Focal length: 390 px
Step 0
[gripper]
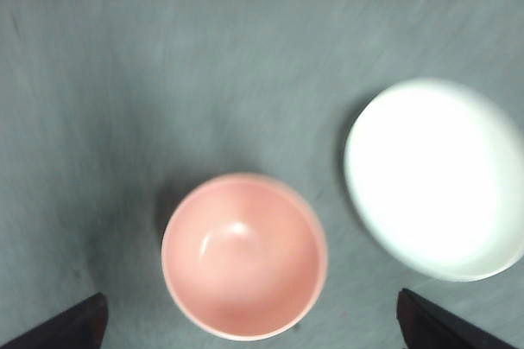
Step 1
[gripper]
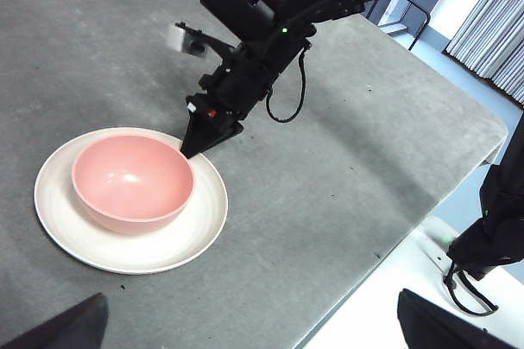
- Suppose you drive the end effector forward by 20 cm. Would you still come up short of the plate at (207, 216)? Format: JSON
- {"estimate": true}
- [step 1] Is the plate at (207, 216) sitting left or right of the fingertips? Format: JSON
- {"estimate": "left"}
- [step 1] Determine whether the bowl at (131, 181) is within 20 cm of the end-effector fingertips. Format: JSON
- {"estimate": false}
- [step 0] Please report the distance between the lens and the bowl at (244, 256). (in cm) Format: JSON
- {"estimate_cm": 34.3}
